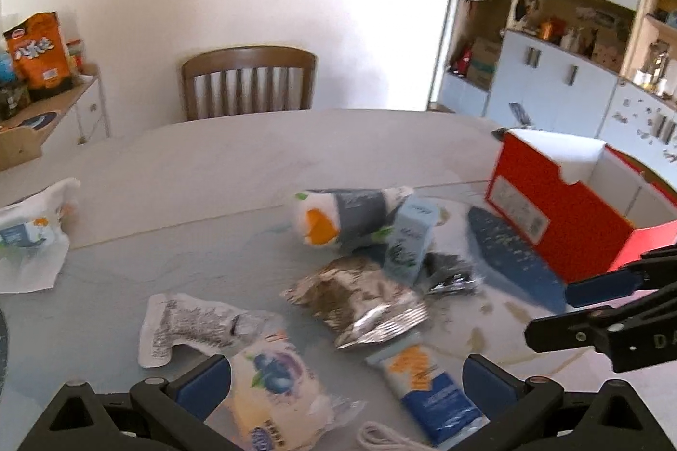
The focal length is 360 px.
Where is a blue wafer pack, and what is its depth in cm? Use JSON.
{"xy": [424, 388], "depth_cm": 23.7}
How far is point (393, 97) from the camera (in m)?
1.36
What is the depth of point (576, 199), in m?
0.33
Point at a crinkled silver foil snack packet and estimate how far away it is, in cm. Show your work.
Position in the image: (368, 308)
Endpoints: (332, 329), (384, 274)
Size in the image = sqrt((384 - 332)^2 + (329 - 274)^2) = 76 px
Actual size: about 5.8 cm
Depth = focal length * actual size / size in the image = 360 * 5.8 / 76 = 27.5 cm
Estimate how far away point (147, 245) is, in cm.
32.7
